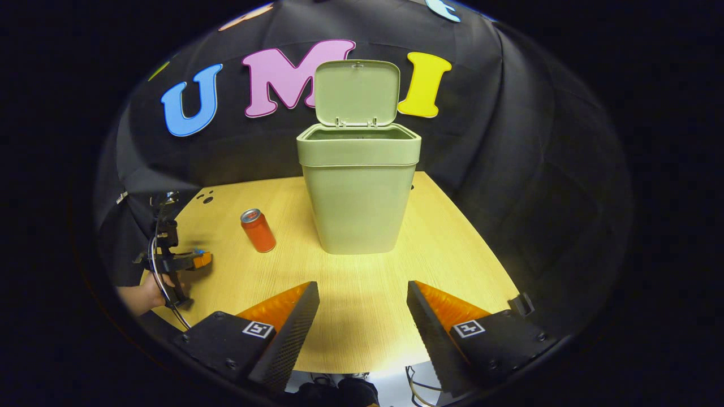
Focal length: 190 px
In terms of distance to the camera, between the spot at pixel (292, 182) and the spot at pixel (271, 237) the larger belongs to the spot at pixel (292, 182).
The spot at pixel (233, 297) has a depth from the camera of 0.274 meters.
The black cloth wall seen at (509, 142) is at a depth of 0.519 meters.
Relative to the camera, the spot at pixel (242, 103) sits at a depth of 0.393 meters.
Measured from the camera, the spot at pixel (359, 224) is 0.336 meters away.
